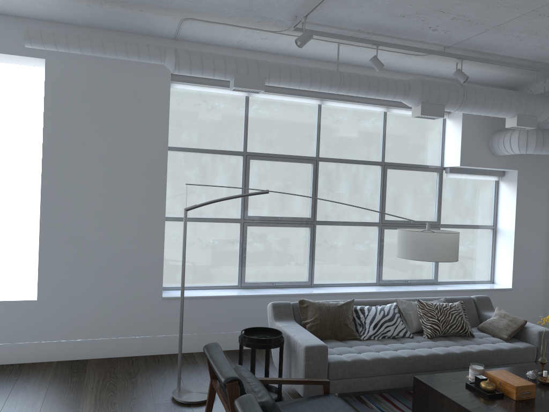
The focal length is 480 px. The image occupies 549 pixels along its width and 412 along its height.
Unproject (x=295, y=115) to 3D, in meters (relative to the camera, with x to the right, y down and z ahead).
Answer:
(1.00, -4.37, 23.01)

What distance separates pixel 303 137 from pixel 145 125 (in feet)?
61.8

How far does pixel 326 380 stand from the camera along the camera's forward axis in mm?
3394

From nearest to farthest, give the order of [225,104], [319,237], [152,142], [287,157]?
1. [152,142]
2. [287,157]
3. [225,104]
4. [319,237]

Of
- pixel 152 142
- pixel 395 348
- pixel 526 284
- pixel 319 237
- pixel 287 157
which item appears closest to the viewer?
pixel 395 348

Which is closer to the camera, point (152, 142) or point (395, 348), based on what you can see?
point (395, 348)

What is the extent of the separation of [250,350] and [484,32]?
12.8ft

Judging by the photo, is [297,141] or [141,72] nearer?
[141,72]

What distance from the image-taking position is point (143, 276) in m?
4.82

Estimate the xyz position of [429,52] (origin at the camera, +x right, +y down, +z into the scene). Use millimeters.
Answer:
(1523, -1507, 4665)

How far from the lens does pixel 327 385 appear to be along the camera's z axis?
3.38m

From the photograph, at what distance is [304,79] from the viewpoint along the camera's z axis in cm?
456

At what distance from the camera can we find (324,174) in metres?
22.9

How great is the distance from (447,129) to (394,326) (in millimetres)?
3045

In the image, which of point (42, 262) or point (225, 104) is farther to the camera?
point (225, 104)

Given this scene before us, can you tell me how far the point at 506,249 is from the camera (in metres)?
6.44

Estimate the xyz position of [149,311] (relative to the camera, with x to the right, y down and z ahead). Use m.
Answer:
(-1.28, 1.08, 4.85)

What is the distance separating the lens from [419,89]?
4.93 m

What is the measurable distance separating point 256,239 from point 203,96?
6456 millimetres

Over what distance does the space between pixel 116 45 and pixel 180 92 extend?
1523 centimetres

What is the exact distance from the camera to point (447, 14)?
3921 mm

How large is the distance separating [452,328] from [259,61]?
10.2 ft

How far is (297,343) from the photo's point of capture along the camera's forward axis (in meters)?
3.77
